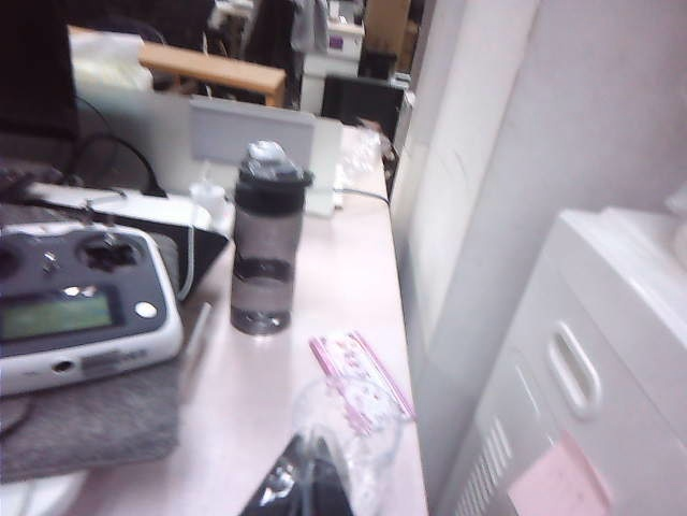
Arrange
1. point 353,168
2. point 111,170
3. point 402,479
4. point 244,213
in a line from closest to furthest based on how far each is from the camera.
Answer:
1. point 402,479
2. point 244,213
3. point 111,170
4. point 353,168

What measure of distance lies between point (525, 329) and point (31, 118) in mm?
573

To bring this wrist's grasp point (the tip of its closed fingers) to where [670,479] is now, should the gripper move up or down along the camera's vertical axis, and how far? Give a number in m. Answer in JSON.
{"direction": "down", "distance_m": 0.086}

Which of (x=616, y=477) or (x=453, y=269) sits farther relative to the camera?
(x=453, y=269)

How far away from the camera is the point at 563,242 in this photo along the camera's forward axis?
16.55 inches

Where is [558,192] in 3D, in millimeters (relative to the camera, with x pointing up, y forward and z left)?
(62, 461, -194)

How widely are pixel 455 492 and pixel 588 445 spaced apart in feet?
1.022

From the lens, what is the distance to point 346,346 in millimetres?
532

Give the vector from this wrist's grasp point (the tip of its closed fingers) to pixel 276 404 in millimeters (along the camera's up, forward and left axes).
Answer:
(-98, 363, 62)

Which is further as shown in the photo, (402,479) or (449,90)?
(449,90)

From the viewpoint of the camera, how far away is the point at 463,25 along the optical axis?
2.100 ft

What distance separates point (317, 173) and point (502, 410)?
457 mm

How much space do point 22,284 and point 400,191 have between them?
587 millimetres

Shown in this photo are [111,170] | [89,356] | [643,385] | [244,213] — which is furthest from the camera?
[111,170]

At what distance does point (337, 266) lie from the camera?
0.689 meters

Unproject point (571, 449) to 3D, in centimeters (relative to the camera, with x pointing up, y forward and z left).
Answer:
(-14.4, 37.1, -16.6)

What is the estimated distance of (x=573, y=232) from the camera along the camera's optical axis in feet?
1.334

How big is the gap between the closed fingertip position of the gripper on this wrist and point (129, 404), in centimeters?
30.0

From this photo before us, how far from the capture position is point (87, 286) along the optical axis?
1.252 feet

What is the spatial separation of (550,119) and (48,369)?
17.22 inches

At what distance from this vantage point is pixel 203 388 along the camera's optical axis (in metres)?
0.462

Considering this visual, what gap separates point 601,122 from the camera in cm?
42.3

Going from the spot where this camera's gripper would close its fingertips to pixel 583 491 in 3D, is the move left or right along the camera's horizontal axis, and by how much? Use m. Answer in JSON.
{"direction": "right", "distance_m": 0.172}

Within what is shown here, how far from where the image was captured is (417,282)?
691 millimetres

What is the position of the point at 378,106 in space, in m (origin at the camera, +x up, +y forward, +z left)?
(1.240, 3.975, -0.209)

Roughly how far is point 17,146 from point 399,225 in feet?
1.919
